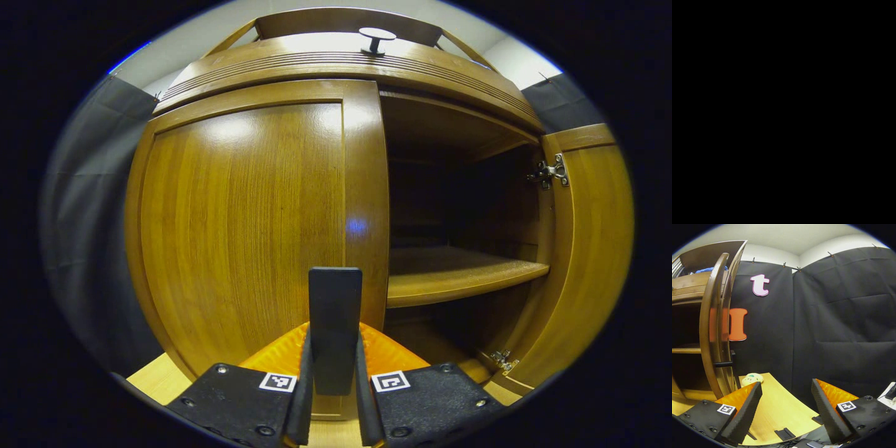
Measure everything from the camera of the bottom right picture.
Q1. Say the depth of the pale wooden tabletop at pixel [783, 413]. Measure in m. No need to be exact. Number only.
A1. 0.40

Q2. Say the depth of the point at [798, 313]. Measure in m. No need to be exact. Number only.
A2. 1.13

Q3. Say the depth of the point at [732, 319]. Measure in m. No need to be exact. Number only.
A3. 0.89

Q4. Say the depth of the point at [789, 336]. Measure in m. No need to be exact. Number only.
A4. 1.15

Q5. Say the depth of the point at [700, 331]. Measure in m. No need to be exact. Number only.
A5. 0.10

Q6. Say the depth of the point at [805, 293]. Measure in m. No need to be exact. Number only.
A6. 1.04

